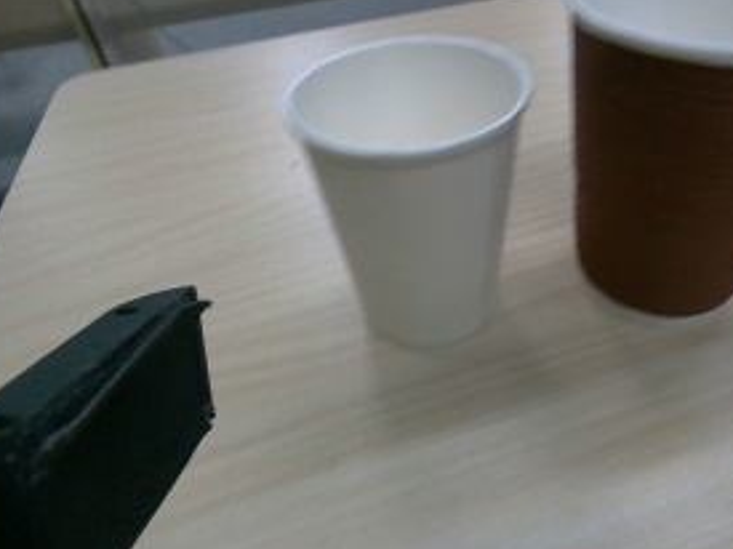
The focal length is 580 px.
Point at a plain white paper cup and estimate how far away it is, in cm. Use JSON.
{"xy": [411, 182], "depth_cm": 15.7}
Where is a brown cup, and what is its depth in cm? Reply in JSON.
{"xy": [713, 142], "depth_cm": 15.9}
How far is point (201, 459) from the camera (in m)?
0.186
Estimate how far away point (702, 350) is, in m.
0.206
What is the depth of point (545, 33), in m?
0.434
